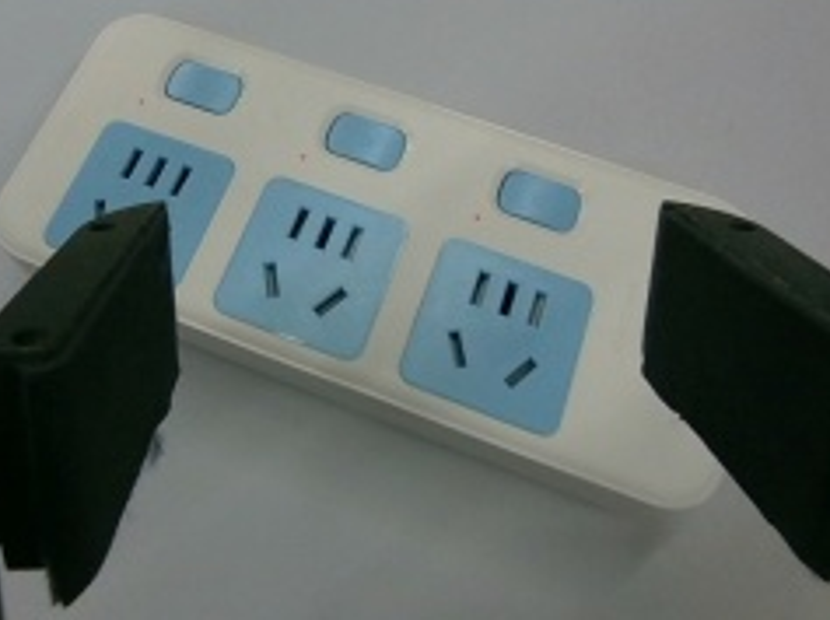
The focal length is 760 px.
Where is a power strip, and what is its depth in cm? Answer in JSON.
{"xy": [415, 250], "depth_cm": 16.9}
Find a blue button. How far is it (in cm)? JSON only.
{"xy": [362, 138], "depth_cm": 18.0}
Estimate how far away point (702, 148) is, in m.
0.213
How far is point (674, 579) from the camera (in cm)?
16.9
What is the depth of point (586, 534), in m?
0.173
